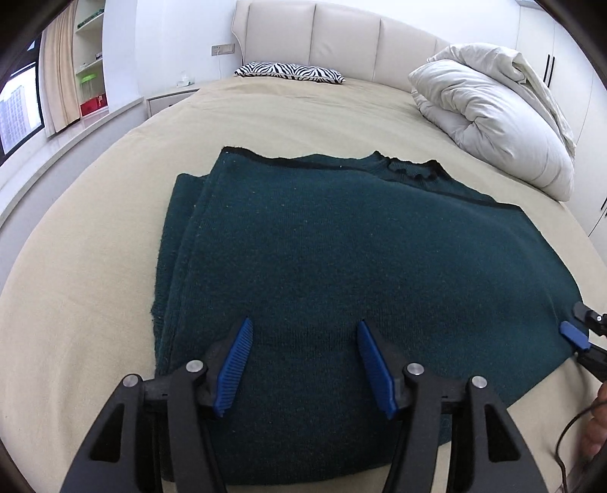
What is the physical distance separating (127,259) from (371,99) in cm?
91.1

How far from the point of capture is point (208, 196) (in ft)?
0.52

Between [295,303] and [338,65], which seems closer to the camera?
[295,303]

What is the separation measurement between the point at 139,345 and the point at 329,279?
11.5 cm

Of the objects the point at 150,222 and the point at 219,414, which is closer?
the point at 219,414

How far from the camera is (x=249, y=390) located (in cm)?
9.2

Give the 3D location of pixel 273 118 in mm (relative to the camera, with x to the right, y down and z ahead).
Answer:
(-52, -242, 342)

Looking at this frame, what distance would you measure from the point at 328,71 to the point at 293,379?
130.5 centimetres

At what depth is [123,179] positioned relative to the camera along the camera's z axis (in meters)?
0.19

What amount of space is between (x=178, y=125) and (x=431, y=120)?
0.81 m

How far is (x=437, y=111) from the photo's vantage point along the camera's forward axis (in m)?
0.57

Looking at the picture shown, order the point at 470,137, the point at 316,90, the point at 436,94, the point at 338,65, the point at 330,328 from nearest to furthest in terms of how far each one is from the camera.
the point at 330,328, the point at 470,137, the point at 436,94, the point at 316,90, the point at 338,65

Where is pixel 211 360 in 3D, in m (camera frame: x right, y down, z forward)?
(-0.037, 0.041, 0.083)

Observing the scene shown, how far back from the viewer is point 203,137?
270 millimetres

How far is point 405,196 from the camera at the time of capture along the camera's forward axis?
181mm

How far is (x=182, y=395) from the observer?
61 millimetres

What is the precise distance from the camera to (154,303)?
0.10m

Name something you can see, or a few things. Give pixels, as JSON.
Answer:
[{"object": "beige bed", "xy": [95, 266]}]
